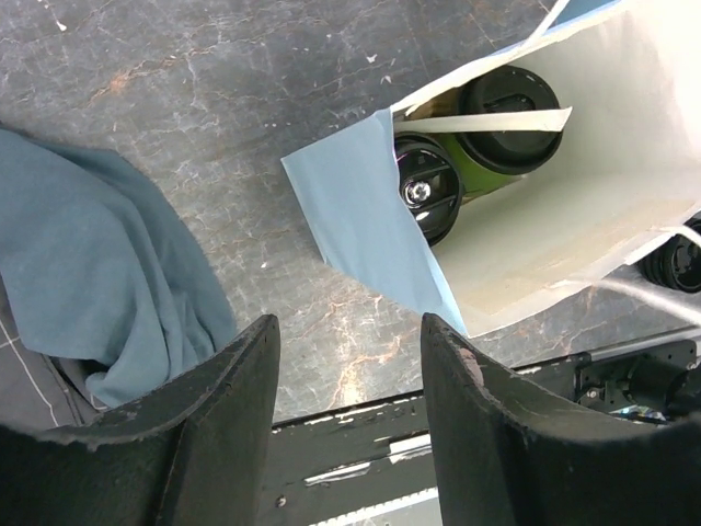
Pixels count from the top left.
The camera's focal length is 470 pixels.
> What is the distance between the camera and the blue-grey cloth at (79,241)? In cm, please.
I'd say 32 cm.
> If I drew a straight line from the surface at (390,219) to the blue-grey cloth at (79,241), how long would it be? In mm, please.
Best guess: 219 mm.
